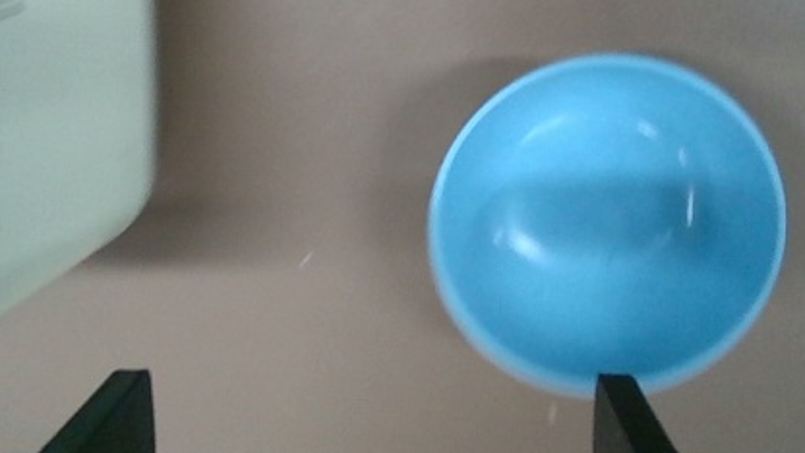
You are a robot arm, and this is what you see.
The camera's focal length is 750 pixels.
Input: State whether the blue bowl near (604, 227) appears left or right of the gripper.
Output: right
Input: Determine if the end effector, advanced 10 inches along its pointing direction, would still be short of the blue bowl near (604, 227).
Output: no
